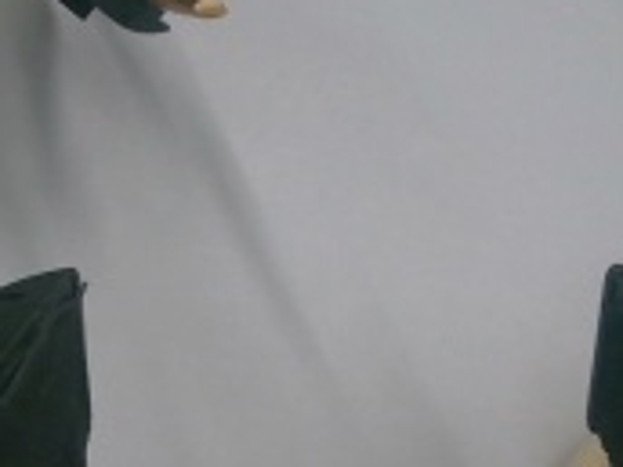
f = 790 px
| the spot at pixel (371, 41)/the spot at pixel (114, 258) farther from lens | The spot at pixel (371, 41) |
| straight-line distance the spot at pixel (117, 291) to the spot at pixel (371, 41) | 159 mm |
| more remote of the spot at pixel (392, 465) and the spot at pixel (588, 74) | The spot at pixel (588, 74) |
